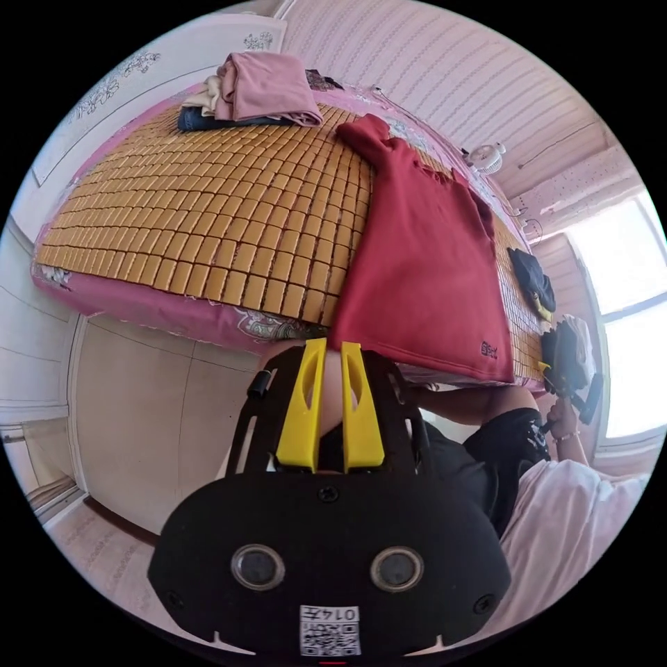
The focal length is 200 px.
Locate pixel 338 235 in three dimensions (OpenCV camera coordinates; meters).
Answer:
(0.004, -0.151, 0.259)

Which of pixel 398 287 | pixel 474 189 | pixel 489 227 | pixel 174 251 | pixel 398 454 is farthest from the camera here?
pixel 474 189

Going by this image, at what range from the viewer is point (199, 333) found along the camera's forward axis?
0.255 metres

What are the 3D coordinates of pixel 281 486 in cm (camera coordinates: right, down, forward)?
(-1.6, 4.3, 4.7)

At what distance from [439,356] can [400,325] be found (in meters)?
0.090

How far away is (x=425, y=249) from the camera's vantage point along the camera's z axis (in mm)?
314

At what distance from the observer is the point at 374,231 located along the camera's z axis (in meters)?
0.269

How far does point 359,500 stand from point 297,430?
3.5 cm

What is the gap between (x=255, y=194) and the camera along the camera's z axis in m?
0.225

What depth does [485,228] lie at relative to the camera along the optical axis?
45.4 centimetres

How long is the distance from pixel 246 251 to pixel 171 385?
0.664 meters

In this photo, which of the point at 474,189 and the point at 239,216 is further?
the point at 474,189

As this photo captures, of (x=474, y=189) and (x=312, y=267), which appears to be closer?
(x=312, y=267)

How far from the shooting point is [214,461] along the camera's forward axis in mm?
565

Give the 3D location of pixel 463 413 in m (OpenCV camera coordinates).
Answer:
(0.432, 0.245, 0.557)

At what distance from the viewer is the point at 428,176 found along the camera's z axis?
423 millimetres

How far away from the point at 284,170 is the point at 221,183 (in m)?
0.106

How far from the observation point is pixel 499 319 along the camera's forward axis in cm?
38.7

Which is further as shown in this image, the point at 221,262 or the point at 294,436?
the point at 221,262

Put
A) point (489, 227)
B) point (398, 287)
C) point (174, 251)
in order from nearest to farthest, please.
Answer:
1. point (174, 251)
2. point (398, 287)
3. point (489, 227)

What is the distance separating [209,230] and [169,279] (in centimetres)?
8.0

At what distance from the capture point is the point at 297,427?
0.229 ft

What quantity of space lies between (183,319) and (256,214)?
0.173 meters
